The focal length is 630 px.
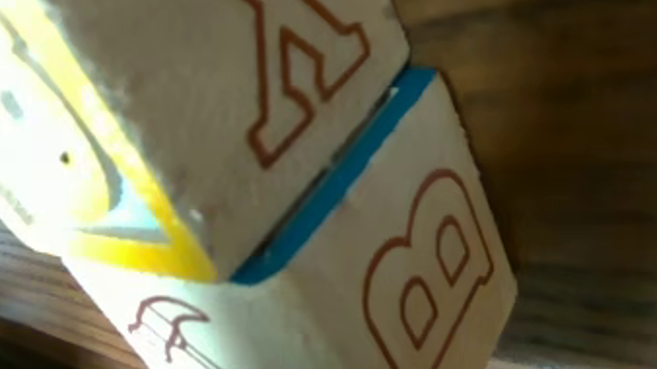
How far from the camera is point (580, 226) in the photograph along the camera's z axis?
65mm

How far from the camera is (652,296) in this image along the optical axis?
2.62 inches

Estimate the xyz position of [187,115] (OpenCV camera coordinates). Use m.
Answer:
(-0.009, -0.005, 0.042)

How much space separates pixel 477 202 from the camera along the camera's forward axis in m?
0.067

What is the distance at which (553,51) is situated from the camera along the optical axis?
0.055 m

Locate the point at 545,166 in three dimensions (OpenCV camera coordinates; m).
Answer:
(0.022, -0.002, 0.063)

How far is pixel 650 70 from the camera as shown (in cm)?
5.1

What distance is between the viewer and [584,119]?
0.188 feet

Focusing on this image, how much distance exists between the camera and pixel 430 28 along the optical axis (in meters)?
0.060

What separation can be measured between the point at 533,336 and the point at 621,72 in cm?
4.1

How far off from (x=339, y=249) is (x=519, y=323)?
4.1 cm

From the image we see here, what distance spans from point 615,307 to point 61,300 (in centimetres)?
16.3

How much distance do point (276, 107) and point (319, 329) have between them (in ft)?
0.058

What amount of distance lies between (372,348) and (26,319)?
0.687ft

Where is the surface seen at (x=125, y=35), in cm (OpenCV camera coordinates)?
(-1.2, -0.9, 3.9)

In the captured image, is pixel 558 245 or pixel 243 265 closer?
pixel 243 265

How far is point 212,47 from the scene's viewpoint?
0.143ft

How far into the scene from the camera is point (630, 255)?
0.065 metres

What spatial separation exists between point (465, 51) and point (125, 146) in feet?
0.109

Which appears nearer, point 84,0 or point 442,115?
point 84,0

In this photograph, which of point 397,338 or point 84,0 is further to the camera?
point 397,338
